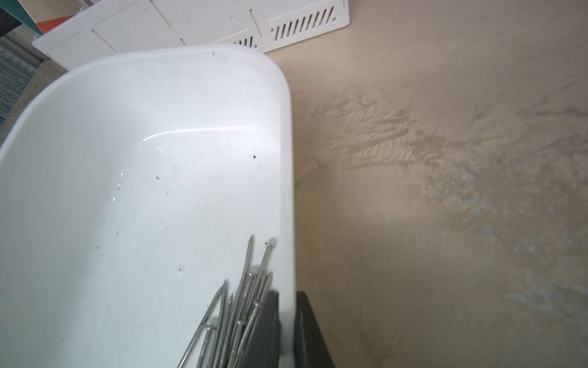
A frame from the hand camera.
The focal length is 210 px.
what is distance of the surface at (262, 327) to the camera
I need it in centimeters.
About 7.2 cm
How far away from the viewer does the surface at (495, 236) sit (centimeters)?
About 11.4 cm
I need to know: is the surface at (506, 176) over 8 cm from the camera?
Yes
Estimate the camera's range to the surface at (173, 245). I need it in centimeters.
About 15.9 cm
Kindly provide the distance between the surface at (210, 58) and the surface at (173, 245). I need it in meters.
About 0.130 m
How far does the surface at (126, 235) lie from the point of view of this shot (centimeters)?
About 16.7 cm
